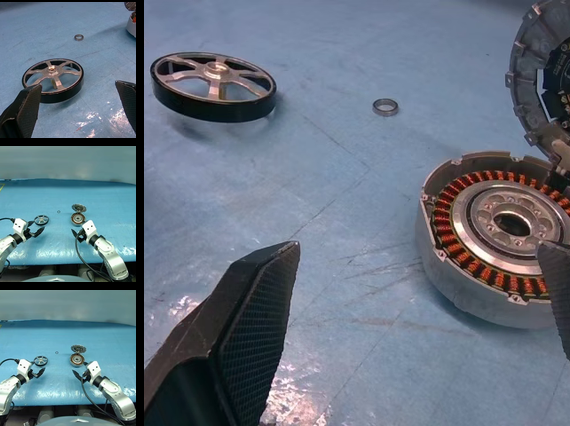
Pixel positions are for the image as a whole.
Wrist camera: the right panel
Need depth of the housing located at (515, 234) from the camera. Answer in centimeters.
17.2 centimeters

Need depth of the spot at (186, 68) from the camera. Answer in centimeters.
27.8 centimeters

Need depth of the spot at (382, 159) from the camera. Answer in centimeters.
25.4 centimeters

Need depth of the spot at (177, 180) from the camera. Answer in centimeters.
23.5 centimeters

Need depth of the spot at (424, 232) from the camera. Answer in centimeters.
17.1 centimeters

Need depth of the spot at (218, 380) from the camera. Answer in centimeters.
6.1 centimeters

